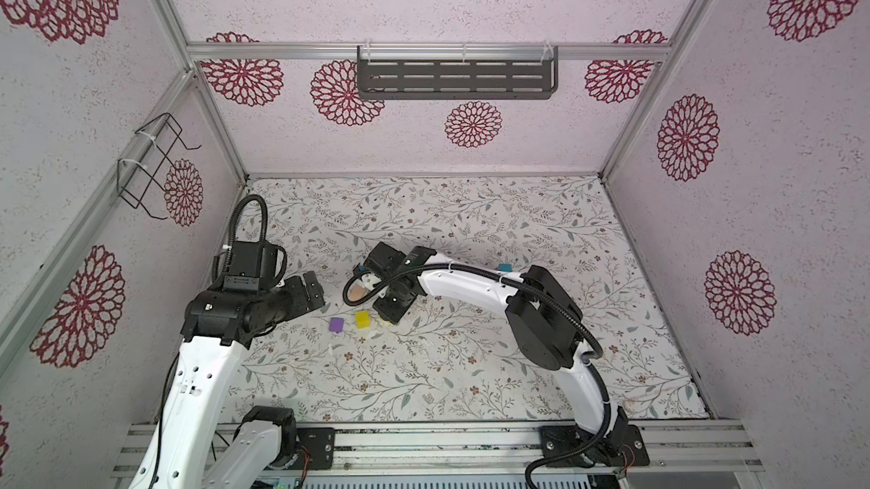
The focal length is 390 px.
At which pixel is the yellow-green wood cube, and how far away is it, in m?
(363, 320), 0.919 m
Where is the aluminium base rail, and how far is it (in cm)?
(330, 449), 74.7 cm
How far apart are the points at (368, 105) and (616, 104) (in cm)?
70.5
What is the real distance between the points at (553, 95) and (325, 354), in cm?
82.0
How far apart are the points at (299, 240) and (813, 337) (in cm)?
108.9
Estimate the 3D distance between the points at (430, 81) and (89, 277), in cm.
80.6
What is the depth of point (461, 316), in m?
0.935
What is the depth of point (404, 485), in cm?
72.1
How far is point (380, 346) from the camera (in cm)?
89.0
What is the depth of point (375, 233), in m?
1.097
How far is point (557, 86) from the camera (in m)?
0.924
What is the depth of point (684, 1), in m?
0.873
